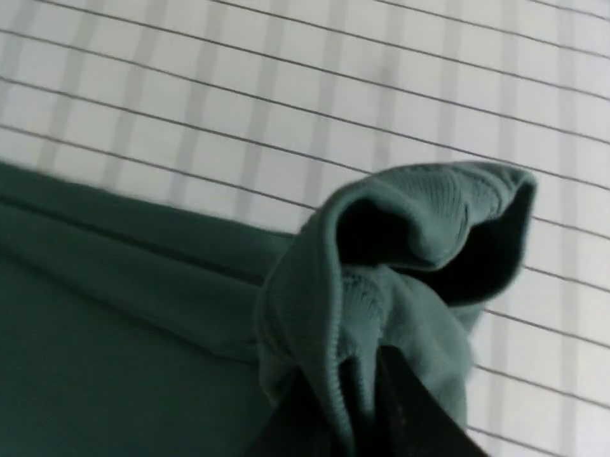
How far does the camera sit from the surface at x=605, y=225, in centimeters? 42.7 centimeters
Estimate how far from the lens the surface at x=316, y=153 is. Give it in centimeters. 44.1 centimeters
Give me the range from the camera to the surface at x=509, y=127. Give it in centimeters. 45.4 centimeters
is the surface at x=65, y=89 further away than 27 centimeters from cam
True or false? True
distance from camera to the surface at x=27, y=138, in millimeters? 437 millimeters
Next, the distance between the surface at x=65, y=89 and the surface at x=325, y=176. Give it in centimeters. 20.9 centimeters
